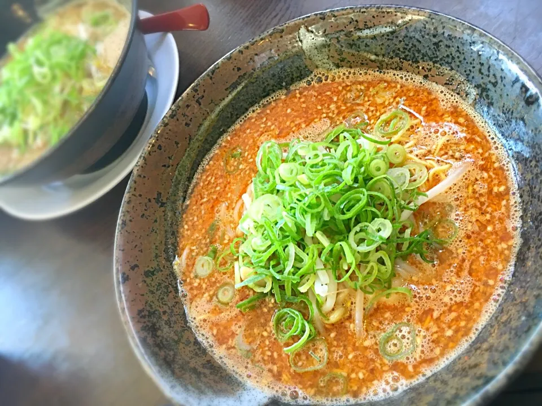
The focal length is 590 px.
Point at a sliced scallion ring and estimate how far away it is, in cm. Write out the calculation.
Location: (398, 341)
Endpoints: (384, 357), (414, 326)
Apparent span = √((414 − 384)² + (357 − 326)²) = 43 px
Actual span ≈ 2.0 cm
Depth = focal length × actual span / apparent span = 590 × 2.0 / 43 = 27.4 cm
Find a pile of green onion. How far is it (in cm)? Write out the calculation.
Location: (328, 228)
Endpoints: (274, 331), (401, 113)
Apparent span = √((401 − 274)² + (331 − 113)²) = 252 px
Actual span ≈ 12.4 cm
Depth = focal length × actual span / apparent span = 590 × 12.4 / 252 = 29.0 cm
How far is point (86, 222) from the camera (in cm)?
35.4
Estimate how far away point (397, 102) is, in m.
0.327
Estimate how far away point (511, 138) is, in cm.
29.5
